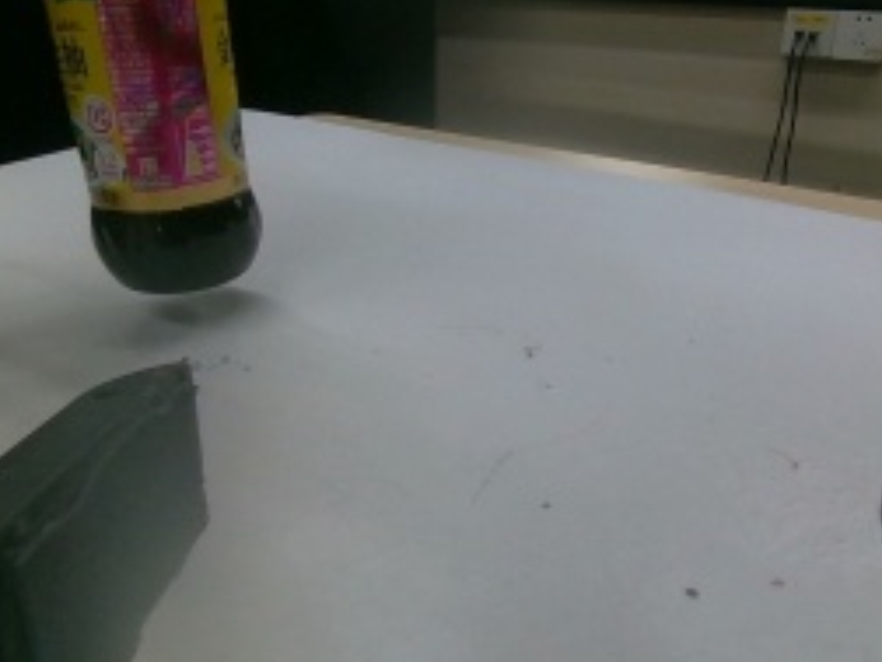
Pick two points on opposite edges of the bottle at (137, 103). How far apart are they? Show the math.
Physical span ≈ 5.9 cm
Opposite edges: (70, 114), (236, 88)
Span in the image = √((236 − 70)² + (114 − 88)²) = 168 px
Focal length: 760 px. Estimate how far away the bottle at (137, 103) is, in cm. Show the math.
Depth = focal length × physical span / span in the image = 760 × 5.9 / 168 = 26.7 cm
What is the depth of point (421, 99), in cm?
153.2
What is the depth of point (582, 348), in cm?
29.4
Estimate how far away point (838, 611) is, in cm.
18.0
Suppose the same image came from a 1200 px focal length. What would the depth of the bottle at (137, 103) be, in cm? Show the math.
Depth = focal length × physical span / span in the image = 1200 × 5.9 / 168 = 42.1 cm
